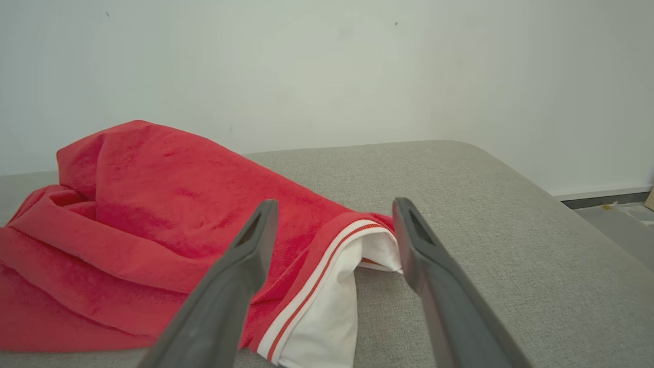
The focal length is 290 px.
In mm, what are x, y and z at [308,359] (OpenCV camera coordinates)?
(-12, 110, 174)

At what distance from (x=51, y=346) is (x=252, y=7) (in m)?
0.62

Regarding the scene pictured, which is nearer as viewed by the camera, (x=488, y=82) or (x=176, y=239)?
(x=176, y=239)

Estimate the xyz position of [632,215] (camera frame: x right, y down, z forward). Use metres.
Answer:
(0.994, 0.099, 0.827)

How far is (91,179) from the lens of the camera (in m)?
0.29

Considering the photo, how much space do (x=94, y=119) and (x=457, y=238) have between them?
78.4 cm

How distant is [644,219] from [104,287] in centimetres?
132.0

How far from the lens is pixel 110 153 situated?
0.949ft

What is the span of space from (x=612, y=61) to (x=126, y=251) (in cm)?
108.2

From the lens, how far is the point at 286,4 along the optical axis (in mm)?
603

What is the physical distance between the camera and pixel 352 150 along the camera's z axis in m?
0.52

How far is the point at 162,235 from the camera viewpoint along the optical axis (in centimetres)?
25.8

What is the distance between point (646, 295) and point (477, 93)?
23.25 inches

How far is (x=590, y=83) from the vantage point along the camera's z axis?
70.7 centimetres

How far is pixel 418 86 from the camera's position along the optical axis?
688 millimetres

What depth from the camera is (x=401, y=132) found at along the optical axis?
28.84 inches

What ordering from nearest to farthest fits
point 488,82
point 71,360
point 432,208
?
point 71,360 < point 432,208 < point 488,82

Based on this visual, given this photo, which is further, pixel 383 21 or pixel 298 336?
pixel 383 21

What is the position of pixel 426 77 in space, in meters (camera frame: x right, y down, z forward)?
(0.239, -0.255, 0.680)

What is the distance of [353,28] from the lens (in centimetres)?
62.9

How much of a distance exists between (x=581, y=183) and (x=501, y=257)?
0.86 metres

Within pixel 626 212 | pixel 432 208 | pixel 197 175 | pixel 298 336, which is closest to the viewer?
pixel 298 336
